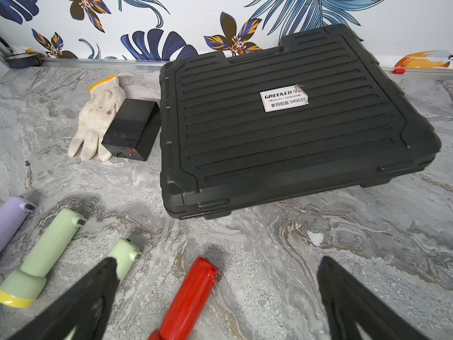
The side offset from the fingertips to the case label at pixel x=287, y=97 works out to 10.3 cm to the right.
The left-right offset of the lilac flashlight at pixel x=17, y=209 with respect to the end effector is 33.3 cm to the left.
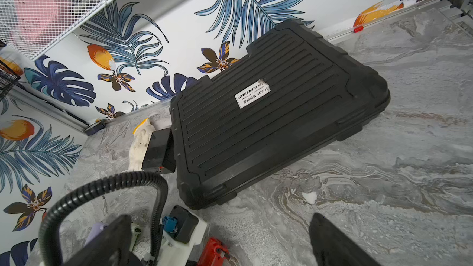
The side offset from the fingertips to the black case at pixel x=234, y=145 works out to 1.9 cm to the right.
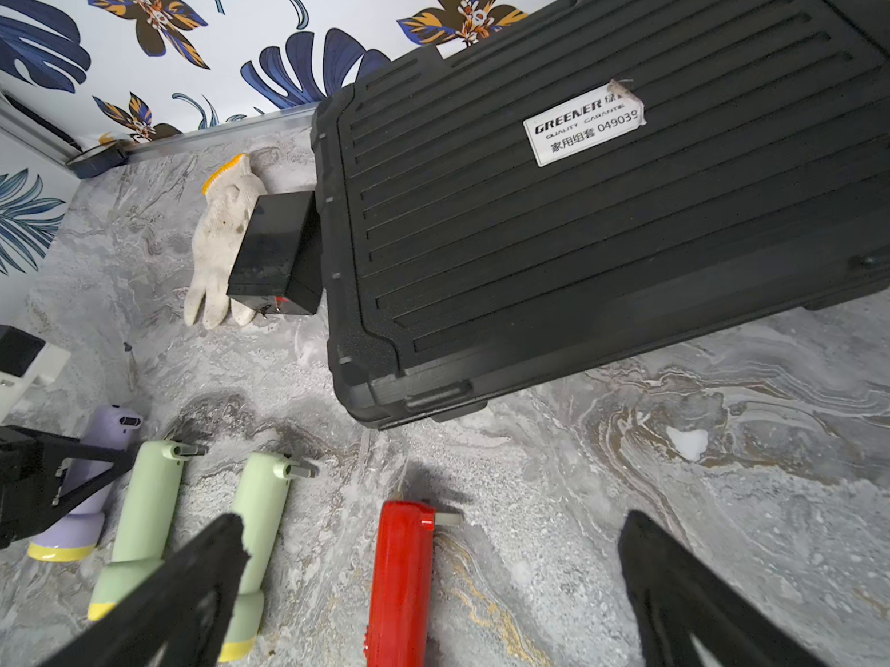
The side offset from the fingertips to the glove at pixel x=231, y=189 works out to 23.1 cm to the left.
